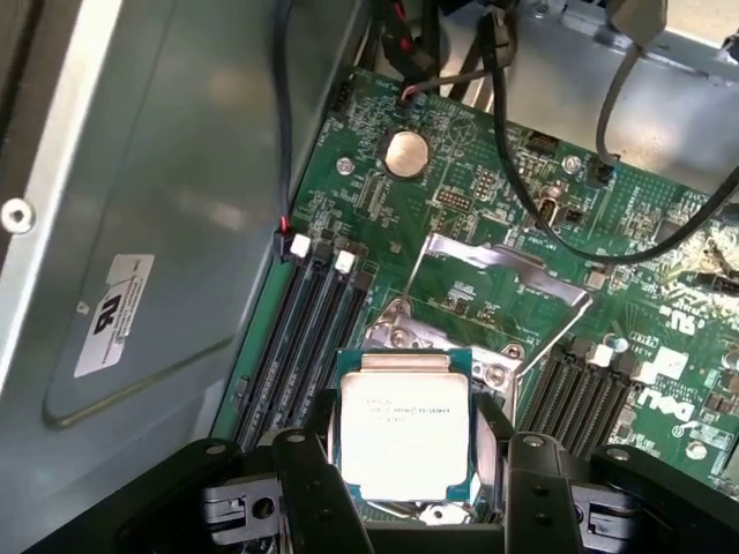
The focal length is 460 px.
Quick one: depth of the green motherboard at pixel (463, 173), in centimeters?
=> 20.5 cm
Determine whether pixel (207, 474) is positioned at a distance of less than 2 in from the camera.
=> no
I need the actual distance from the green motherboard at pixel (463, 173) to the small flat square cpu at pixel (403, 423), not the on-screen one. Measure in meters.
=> 0.119 m
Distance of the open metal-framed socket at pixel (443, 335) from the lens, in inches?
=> 7.7 in
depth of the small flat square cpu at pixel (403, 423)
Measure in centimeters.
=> 13.6 cm
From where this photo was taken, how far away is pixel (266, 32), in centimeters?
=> 12.4 cm
